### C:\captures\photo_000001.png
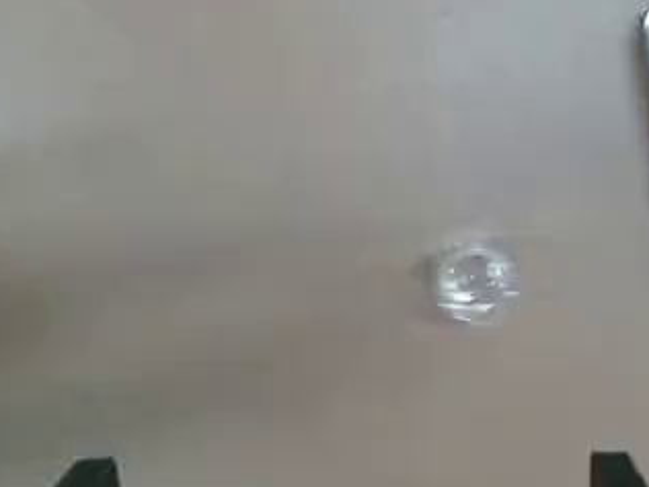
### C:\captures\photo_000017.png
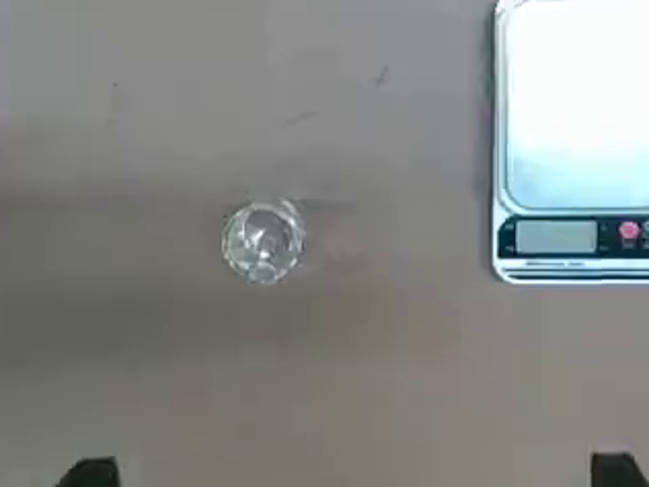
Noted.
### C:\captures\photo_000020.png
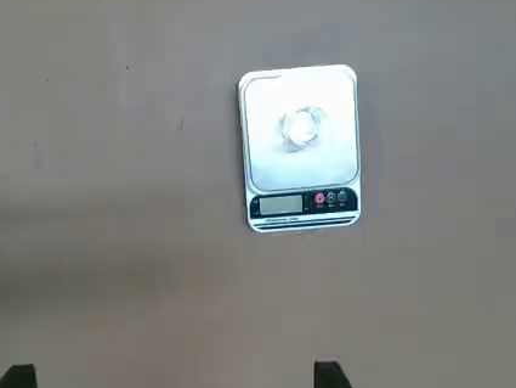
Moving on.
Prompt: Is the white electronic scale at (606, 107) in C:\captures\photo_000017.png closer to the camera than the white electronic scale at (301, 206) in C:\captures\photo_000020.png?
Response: yes

